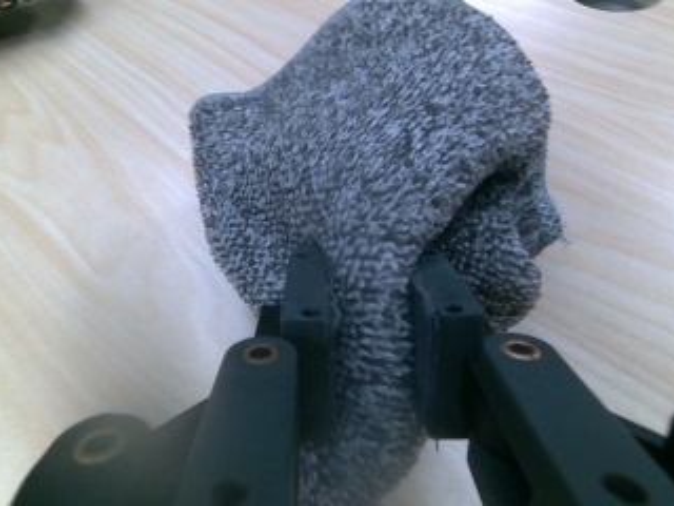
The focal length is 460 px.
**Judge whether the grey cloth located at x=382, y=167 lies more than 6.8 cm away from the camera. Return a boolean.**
True

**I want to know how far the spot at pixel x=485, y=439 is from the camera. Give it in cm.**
6.9 cm.

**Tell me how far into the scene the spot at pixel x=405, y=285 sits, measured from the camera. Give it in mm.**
86 mm.

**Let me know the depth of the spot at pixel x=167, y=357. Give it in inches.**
6.1 in.

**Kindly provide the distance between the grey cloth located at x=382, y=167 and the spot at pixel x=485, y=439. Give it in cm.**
5.1 cm.

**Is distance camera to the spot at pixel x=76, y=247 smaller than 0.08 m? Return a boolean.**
False

